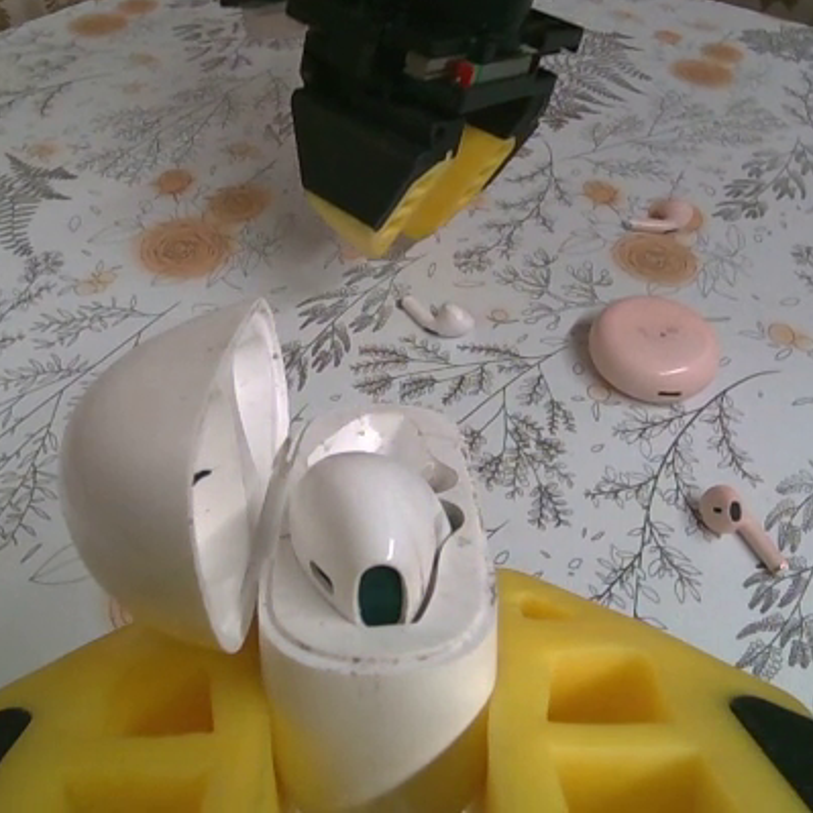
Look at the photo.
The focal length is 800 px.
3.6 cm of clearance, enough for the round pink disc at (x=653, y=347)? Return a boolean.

false

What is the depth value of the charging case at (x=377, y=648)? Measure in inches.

about 2.3 in

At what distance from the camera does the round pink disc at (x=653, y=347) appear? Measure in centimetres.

about 30.2 cm

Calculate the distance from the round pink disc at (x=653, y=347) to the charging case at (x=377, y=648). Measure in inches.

about 10.5 in

